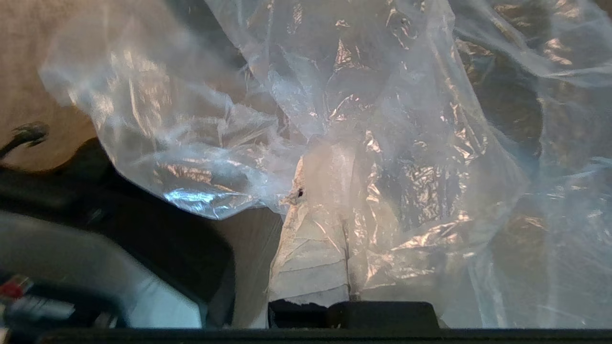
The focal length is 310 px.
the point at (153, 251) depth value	387 mm.
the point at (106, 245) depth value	352 mm.
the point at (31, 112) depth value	550 mm.
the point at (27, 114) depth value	553 mm.
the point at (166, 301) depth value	395 mm.
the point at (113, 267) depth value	366 mm.
